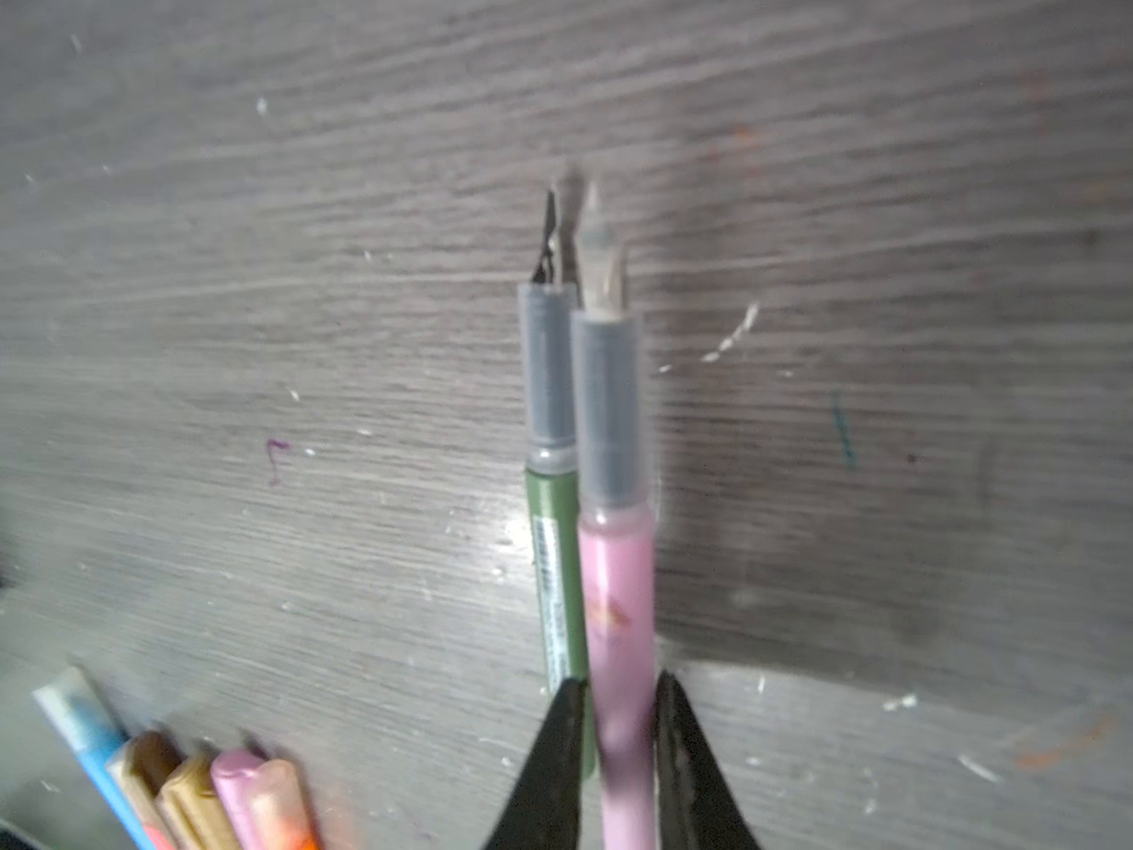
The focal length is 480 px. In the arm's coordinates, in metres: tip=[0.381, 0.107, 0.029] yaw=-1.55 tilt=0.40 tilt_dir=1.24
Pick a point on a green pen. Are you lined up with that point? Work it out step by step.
Green pen: pixel (558, 574)
Going straight down, the gripper lands at: (620, 700)
Gap right in the picture ≈ -0.014 m
Gap up in the picture ≈ 0.023 m
Picture right, in the arm's axes = (cos(yaw), sin(yaw)) = (cos(-1.55), sin(-1.55)) = (0.021, -1.000)
Picture up, in the arm's axes = (-sin(yaw), cos(yaw)) = (1.000, 0.021)
Move = gap right × picture right + gap up × picture up = -0.014 × (0.021, -1.000) + 0.023 × (1.000, 0.021) = (0.023, 0.014) m
New position = tip + move = (0.381, 0.107) + (0.023, 0.014) = (0.404, 0.121) m
Length of the move = √(0.023² + 0.014²) = 0.027 m
Lined up (within 0.02 m)? 0.027 ≥ 0.02, so no
